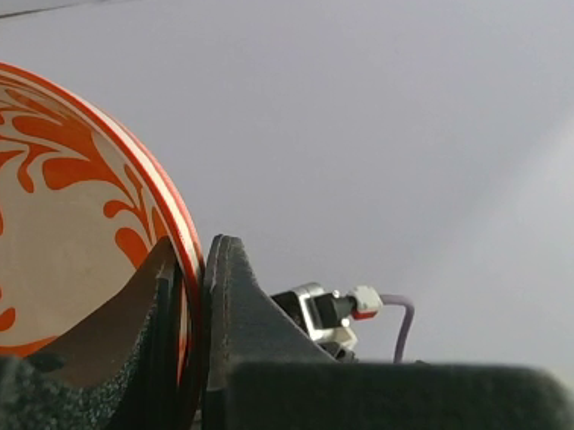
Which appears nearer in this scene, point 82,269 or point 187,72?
point 82,269

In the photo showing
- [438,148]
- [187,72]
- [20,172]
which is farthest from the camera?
[438,148]

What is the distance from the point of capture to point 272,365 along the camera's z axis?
0.04 metres

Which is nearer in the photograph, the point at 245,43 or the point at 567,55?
the point at 245,43

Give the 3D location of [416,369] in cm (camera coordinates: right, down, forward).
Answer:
(0.7, 0.9, 3.5)

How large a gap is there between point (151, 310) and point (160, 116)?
616 mm

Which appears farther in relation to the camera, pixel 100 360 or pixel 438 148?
pixel 438 148

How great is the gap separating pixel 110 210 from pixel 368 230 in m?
0.58

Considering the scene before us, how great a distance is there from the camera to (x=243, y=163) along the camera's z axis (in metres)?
0.70

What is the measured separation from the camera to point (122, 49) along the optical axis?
0.68 m

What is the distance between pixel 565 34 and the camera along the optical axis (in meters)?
0.80

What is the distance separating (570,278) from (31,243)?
2.418 ft

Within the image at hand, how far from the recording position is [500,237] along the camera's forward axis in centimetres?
75.5

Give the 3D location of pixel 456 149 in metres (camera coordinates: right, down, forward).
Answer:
(0.207, -0.081, 0.753)

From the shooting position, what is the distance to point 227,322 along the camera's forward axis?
9.0 centimetres

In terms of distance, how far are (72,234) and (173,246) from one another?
0.06m

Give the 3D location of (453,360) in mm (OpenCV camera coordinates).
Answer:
(193, 170, 731)

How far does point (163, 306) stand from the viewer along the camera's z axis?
99mm

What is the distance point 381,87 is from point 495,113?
0.493ft

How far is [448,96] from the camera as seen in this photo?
757mm

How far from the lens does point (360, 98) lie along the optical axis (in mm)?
733

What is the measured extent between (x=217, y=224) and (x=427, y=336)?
0.917 ft

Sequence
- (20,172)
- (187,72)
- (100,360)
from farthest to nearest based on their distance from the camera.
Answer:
(187,72)
(20,172)
(100,360)
